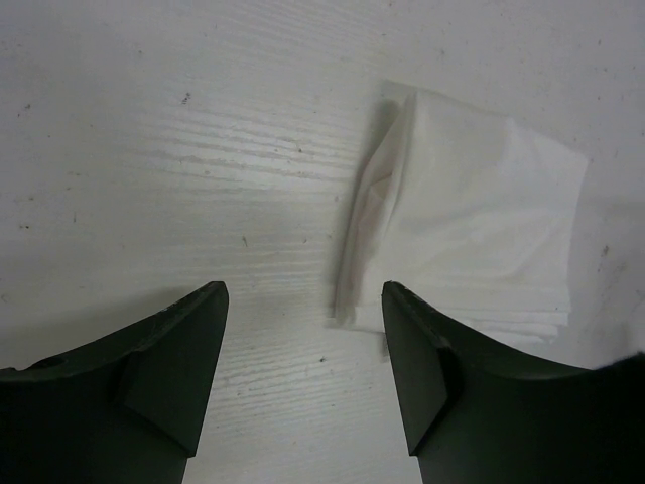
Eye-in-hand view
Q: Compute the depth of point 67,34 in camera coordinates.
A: 0.142 m.
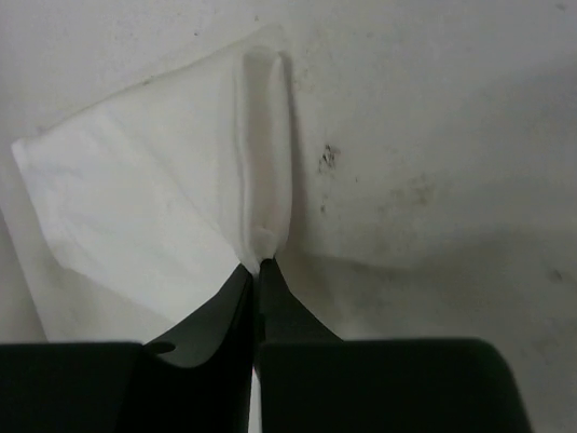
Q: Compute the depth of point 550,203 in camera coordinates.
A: 0.092 m.
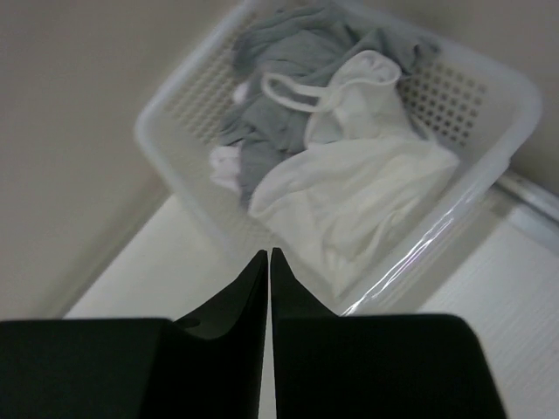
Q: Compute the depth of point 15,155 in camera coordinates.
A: 0.368 m.
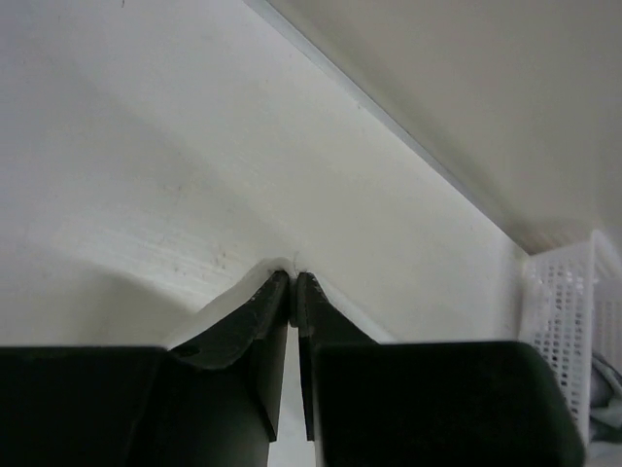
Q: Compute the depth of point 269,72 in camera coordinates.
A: 0.331 m.
